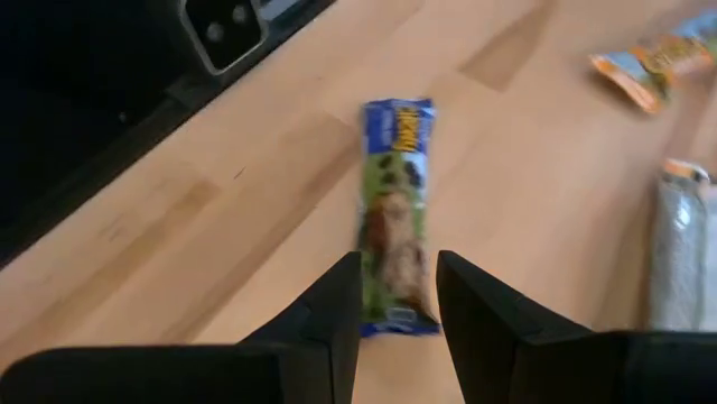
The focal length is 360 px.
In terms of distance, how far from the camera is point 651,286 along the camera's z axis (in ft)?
0.468

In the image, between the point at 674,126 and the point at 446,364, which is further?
the point at 674,126

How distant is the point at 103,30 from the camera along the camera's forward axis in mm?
232

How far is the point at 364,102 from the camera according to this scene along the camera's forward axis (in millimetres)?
207

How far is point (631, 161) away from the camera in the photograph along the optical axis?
183mm

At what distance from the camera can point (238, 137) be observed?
19.8 centimetres

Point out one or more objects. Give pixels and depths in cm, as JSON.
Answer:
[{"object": "blue-and-green bar", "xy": [397, 213], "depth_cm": 15.4}]

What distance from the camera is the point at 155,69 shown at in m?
0.219

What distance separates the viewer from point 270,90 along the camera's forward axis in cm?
21.5

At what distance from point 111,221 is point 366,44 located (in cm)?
17.6

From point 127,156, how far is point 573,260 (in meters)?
0.226

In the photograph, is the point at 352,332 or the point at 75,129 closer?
the point at 352,332

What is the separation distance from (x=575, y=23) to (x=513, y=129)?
0.107 metres

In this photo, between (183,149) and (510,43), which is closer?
(183,149)

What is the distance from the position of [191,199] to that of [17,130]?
0.118m

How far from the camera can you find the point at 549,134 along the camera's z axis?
19.3 cm

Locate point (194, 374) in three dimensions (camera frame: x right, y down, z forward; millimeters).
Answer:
(-17, 17, 36)

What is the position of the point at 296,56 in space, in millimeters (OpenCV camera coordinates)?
(-44, -92, 228)
